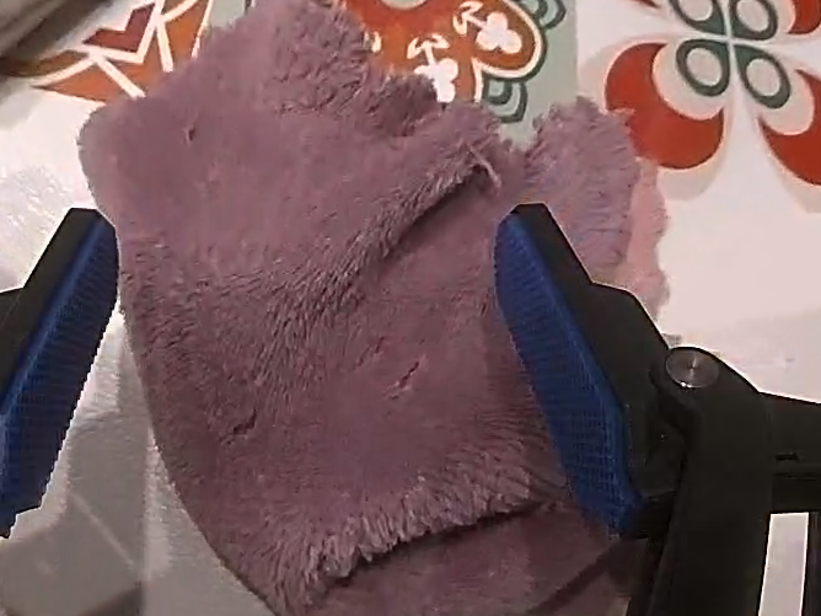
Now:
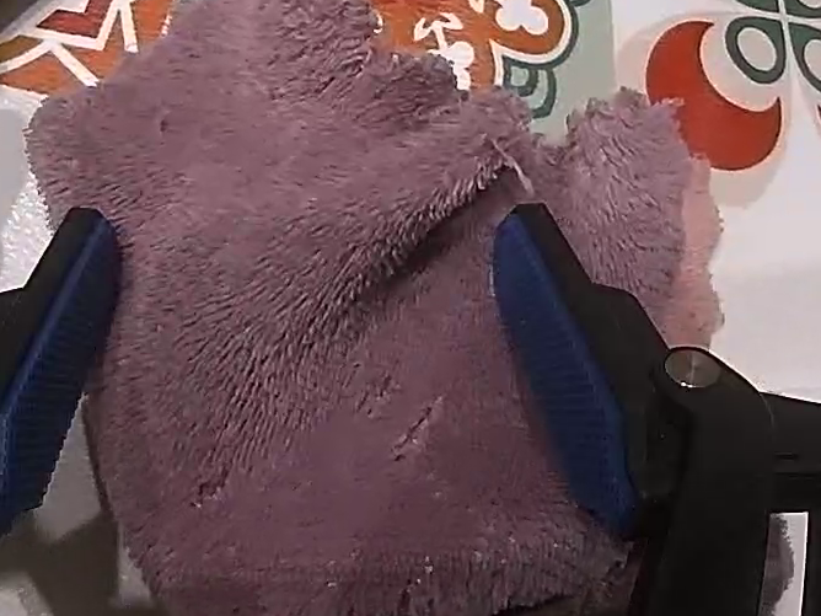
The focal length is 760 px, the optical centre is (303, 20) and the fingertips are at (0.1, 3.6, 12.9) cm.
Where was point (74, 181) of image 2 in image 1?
[114, 180]
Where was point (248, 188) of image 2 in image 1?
[266, 186]
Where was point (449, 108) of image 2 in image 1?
[432, 117]
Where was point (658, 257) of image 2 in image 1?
[607, 237]
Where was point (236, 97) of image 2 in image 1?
[253, 110]
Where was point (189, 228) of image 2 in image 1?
[217, 218]
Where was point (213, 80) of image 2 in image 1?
[233, 95]
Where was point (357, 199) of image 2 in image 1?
[359, 192]
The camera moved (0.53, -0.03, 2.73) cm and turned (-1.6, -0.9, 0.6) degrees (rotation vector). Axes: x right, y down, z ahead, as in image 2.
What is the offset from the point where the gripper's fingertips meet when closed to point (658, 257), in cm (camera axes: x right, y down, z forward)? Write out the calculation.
In image 1: (607, 237)
Lens distortion: too large to triangulate
Estimated depth ~ 11.1 cm
Right of the camera ~ 5.8 cm
Down from the camera ~ 3.9 cm
Offset = (right, down, depth) - fingertips = (5.8, 3.9, 11.1) - (0.1, 3.6, 12.9) = (5.7, 0.3, -1.8) cm
Between the fingers? no
